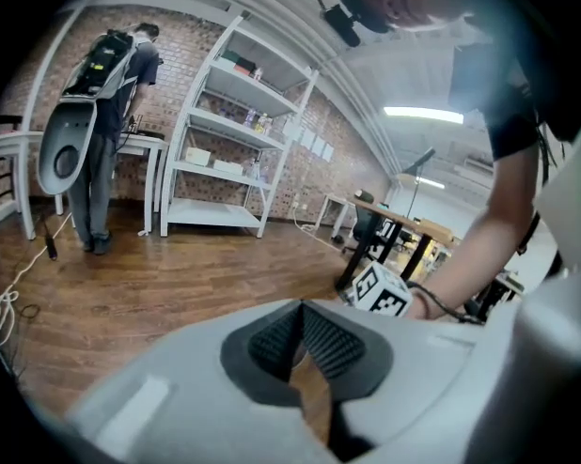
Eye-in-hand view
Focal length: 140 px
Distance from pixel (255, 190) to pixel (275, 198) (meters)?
about 0.37 m

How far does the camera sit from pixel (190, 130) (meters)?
about 1.12 m

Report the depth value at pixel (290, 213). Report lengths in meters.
about 2.45 m

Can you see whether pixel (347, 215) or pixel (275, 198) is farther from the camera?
pixel (347, 215)

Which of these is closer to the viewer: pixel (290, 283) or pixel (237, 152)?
pixel (290, 283)

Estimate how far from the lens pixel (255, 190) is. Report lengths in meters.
about 1.89 m

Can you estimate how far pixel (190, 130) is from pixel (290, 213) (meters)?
about 1.86 m

